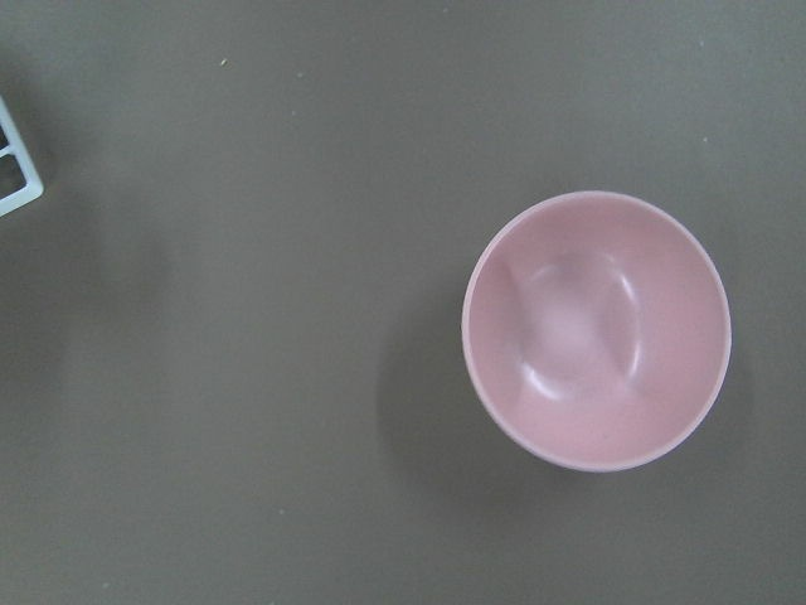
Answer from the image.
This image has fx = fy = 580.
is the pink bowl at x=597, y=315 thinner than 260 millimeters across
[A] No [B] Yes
[B] Yes
